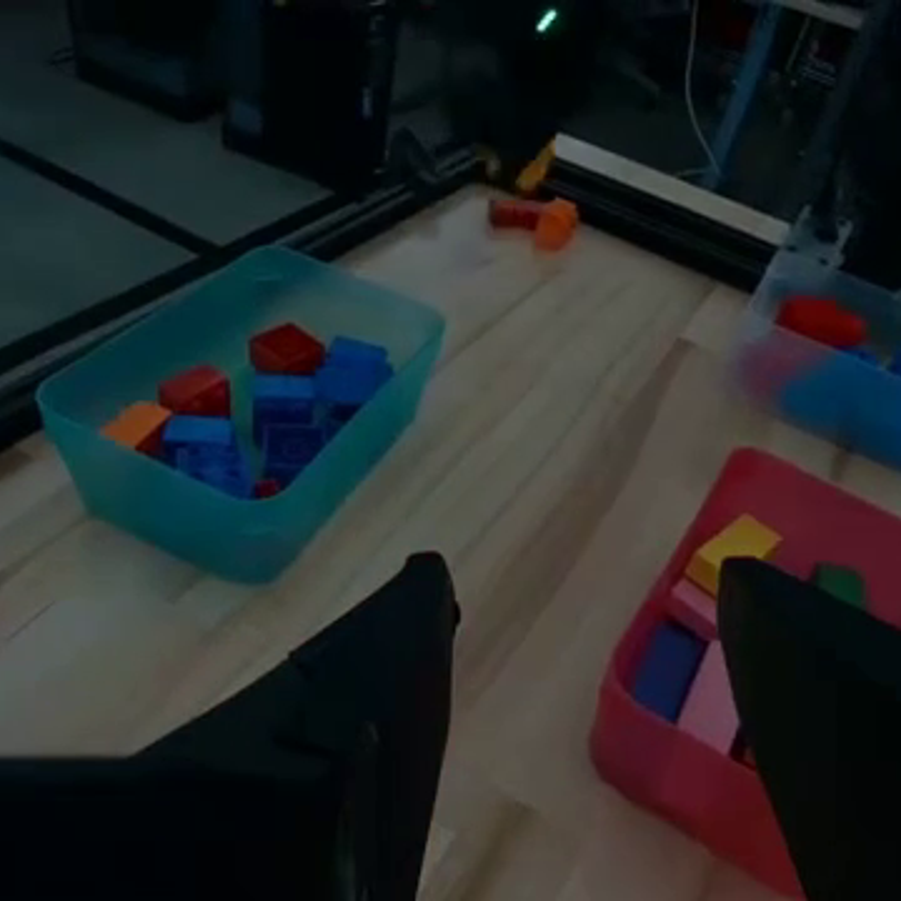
If the end effector travels 52 cm straight along where it's pointed, does it stop short of the blue block at x=674, y=651? -> nope
which direction should the robot hand go, and how much, to face the blue block at x=674, y=651 straight on -> 6.0 cm right; 15.7 cm down
Compute the lateral displacement of the orange block at x=146, y=416 from the center of the fingertips. -> 19.7 cm left
Which way should I jog the tool to line it up with the red block at x=284, y=349, left or right? -> left
What's the along-axis gap between the gripper tips and the orange block at x=146, y=416? -> roughly 28.6 cm
Which side of the fingers is the yellow block at x=747, y=539 on, and how far over? -> 10.6 cm right
Along the direction of approach, how far does the yellow block at x=747, y=539 lie ahead of the tips? -> roughly 28.4 cm
